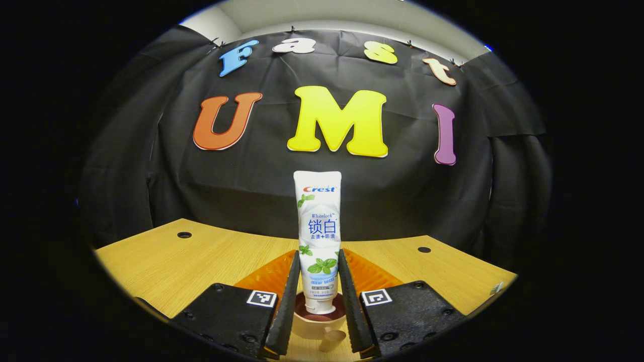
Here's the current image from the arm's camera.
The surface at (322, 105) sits 49.7 cm from the camera.
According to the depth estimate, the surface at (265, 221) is 49.5 cm from the camera.
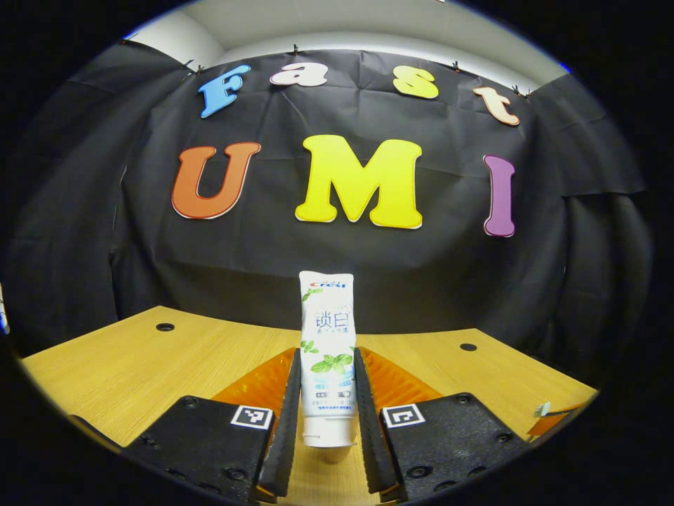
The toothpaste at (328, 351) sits 12.6 cm from the camera.
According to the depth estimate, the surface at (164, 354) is 28.9 cm from the camera.
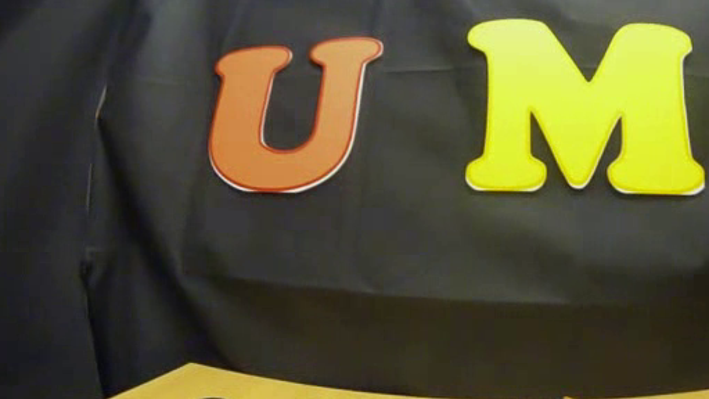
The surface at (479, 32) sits 58.8 cm from the camera.
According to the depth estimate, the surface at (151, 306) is 67.1 cm from the camera.
